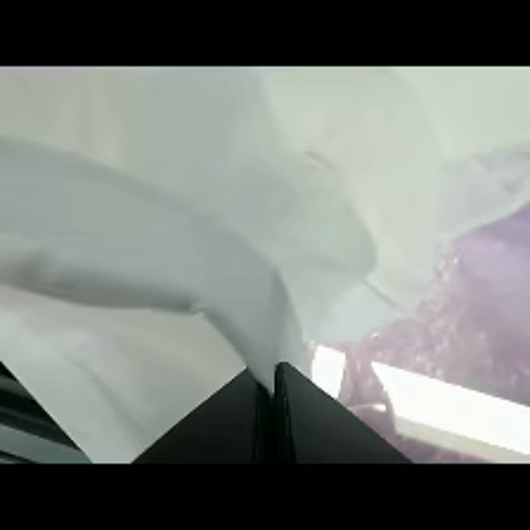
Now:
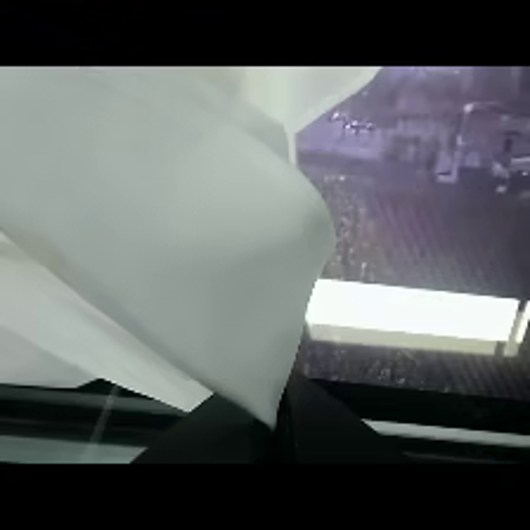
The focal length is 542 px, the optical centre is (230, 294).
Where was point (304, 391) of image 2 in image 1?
on the gripper
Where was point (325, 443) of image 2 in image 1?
on the gripper
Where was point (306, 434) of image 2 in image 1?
on the gripper
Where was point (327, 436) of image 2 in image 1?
on the gripper
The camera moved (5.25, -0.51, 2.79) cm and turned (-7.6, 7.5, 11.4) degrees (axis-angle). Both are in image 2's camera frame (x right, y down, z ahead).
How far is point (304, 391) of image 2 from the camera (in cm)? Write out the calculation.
In image 1: it moves with the camera, so can't triangulate
Depth by eye ≈ 14.3 cm
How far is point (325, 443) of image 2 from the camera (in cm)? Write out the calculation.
In image 1: it moves with the camera, so can't triangulate
Depth by eye ≈ 11.5 cm
